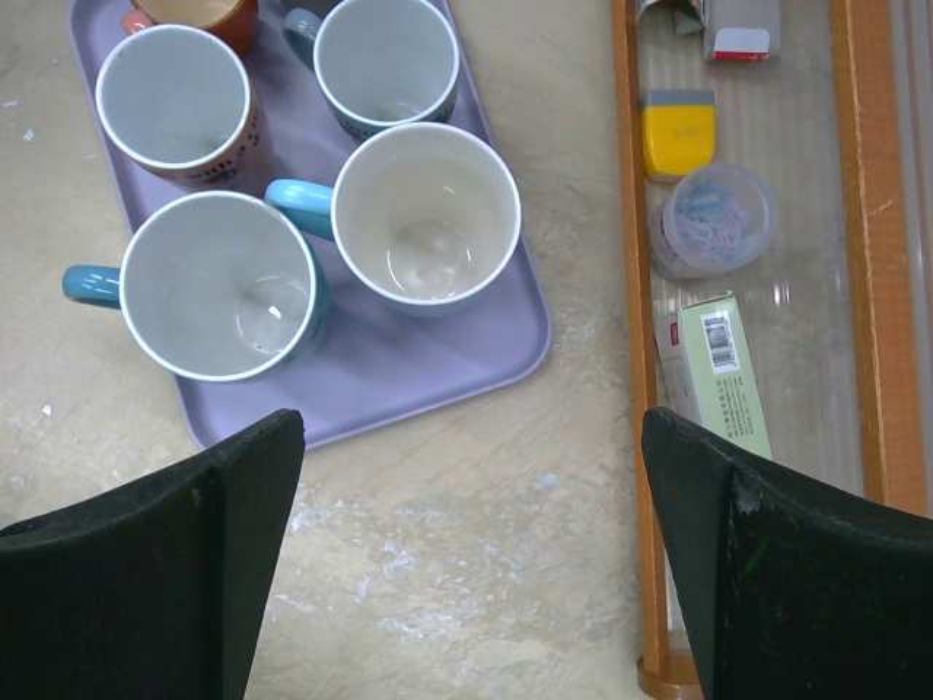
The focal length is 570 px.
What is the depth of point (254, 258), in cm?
29.9
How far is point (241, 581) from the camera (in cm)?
11.0
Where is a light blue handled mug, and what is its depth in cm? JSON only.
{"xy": [219, 290], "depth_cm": 30.3}
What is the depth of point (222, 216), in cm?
25.3
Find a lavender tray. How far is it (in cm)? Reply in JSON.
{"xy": [387, 365], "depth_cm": 34.6}
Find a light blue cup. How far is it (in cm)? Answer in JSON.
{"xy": [384, 57], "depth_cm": 30.1}
